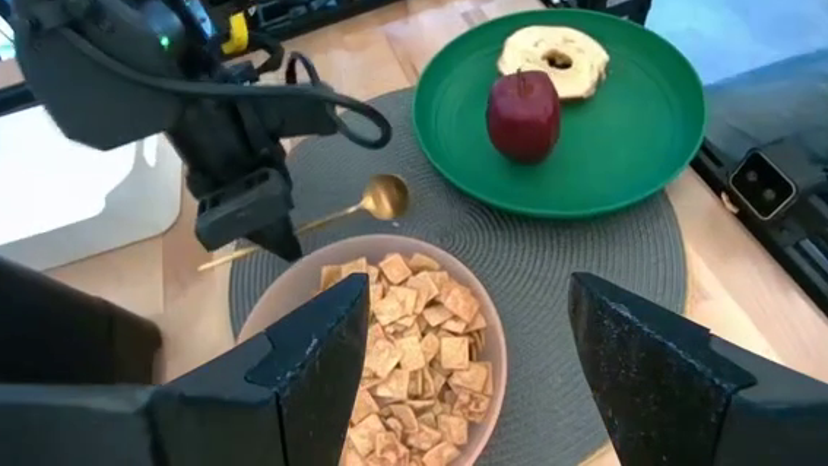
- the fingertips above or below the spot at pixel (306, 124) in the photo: below
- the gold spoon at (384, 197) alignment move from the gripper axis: left by 45 millimetres, then down by 79 millimetres
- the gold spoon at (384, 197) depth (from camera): 416 millimetres
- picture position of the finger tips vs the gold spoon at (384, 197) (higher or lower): lower
